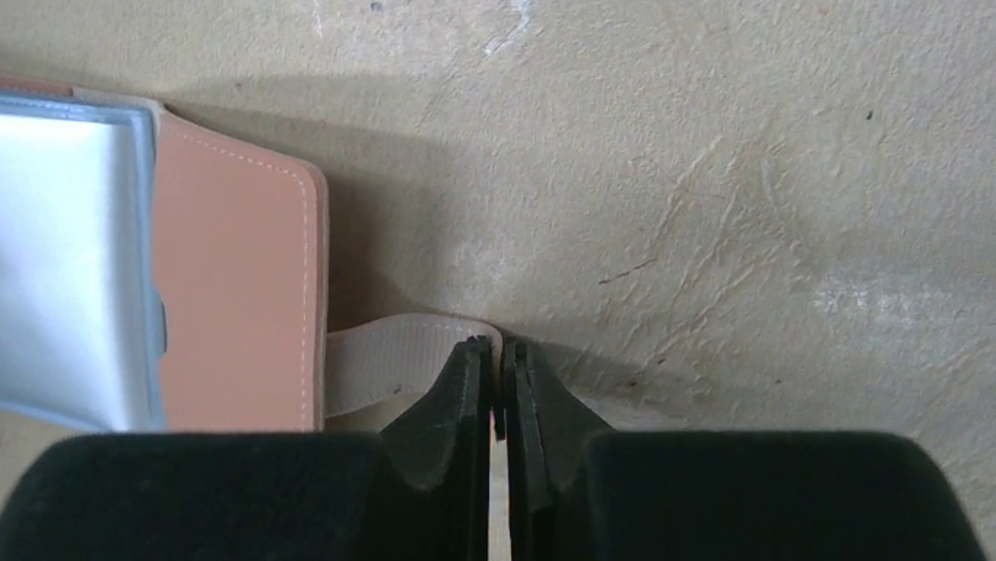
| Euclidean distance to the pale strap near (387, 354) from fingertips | 3.3 cm |
